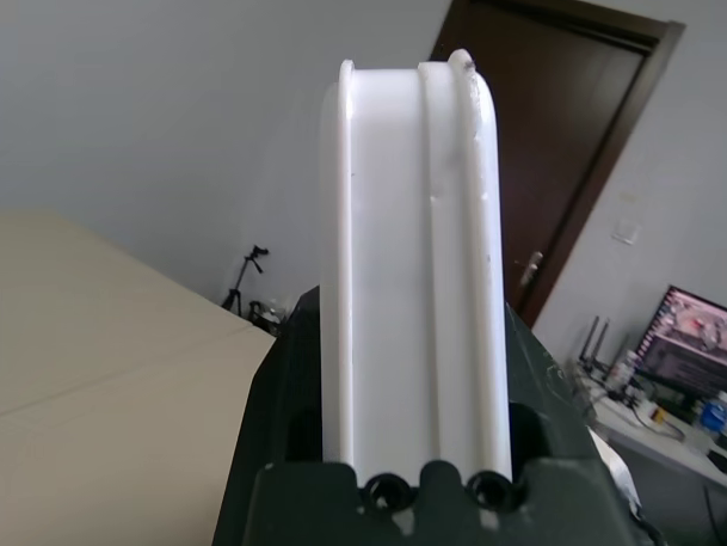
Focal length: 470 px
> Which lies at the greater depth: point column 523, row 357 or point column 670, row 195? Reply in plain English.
Looks like point column 670, row 195.
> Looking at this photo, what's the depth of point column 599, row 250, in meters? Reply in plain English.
The depth is 2.37 metres.
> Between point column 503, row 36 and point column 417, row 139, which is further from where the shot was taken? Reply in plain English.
Point column 503, row 36 sits farther back.
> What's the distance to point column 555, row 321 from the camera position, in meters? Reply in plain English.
The camera is 2.43 metres from point column 555, row 321.
